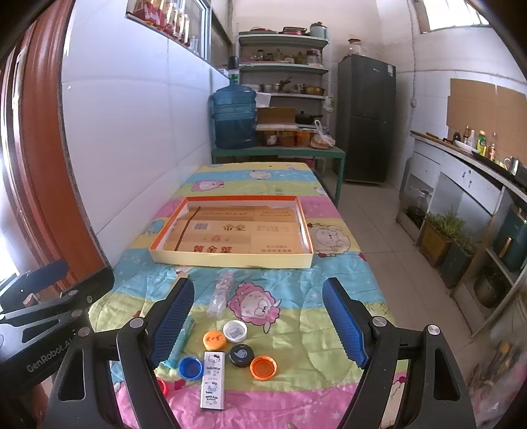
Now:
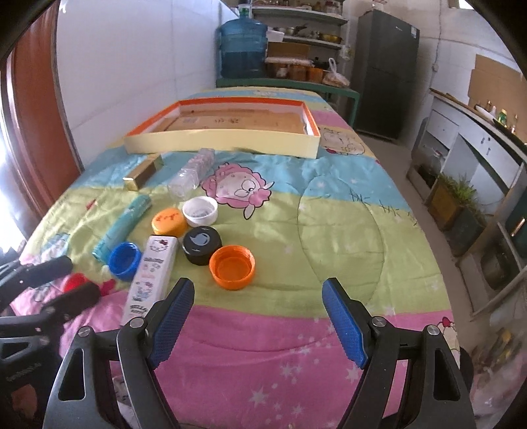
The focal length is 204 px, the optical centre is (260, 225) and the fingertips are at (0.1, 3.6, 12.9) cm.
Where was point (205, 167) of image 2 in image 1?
[228, 290]
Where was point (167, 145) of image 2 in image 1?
[190, 260]
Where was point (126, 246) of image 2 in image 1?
[190, 359]
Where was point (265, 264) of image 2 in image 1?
[282, 362]
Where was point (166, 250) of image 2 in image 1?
[220, 362]
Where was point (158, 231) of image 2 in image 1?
[210, 348]
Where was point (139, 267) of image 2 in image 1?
[204, 373]
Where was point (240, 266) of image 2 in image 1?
[267, 366]
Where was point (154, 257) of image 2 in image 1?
[213, 366]
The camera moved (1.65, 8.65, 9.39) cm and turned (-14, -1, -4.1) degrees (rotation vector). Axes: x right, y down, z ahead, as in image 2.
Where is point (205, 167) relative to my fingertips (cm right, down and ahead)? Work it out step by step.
Same point in image 1: (228, 290)
Lens distortion: too large to triangulate
Depth ~ 22.1 cm
Right of the camera ~ -6.3 cm
Down from the camera ~ -6.7 cm
From the fingertips = (right, down, depth) - fingertips = (-6.3, -6.7, 22.1) - (0.1, 3.6, 12.9) = (-6.4, -10.3, 9.2) cm
Is that point where the fingertips would close? no
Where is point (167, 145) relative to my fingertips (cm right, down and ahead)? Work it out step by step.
Same point in image 1: (190, 260)
Lens distortion: too large to triangulate
Depth ~ 25.8 cm
Right of the camera ~ -13.4 cm
Down from the camera ~ -11.7 cm
From the fingertips = (right, down, depth) - fingertips = (-13.4, -11.7, 25.8) - (0.1, 3.6, 12.9) = (-13.5, -15.3, 12.9) cm
Is that point where the fingertips would close? no
